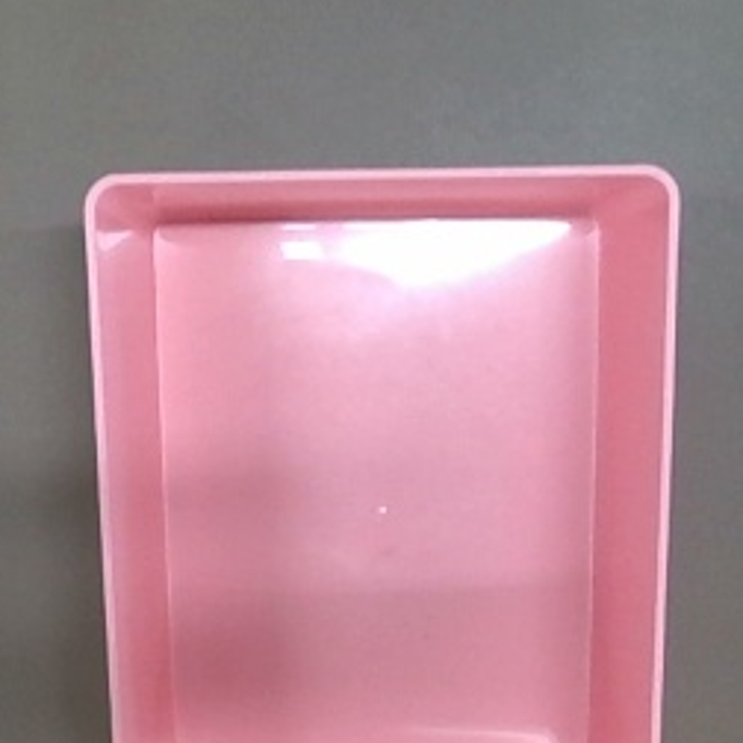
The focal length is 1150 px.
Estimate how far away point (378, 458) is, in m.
0.576
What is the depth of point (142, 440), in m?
0.541
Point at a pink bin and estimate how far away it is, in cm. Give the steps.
Position in the image: (113, 535)
Opposite edges: (101, 539), (667, 532)
Size in the image = √((667 − 101)² + (539 − 532)²) = 566 px
Physical size ≈ 24.3 cm
Distance from the camera = focal length × physical size ÷ size in the image = 1150 × 24.3 ÷ 566 = 49.4 cm
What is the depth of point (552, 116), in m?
0.544
